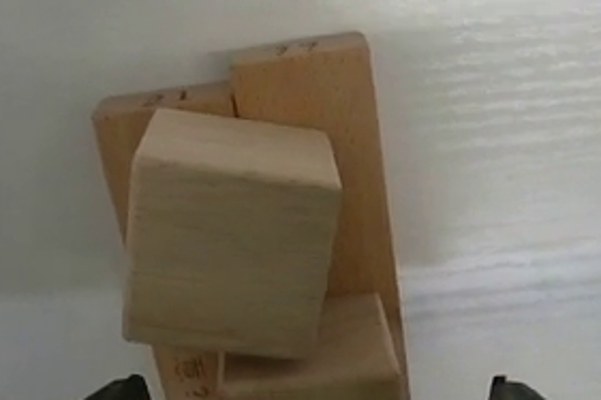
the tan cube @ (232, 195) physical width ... 0.030 m
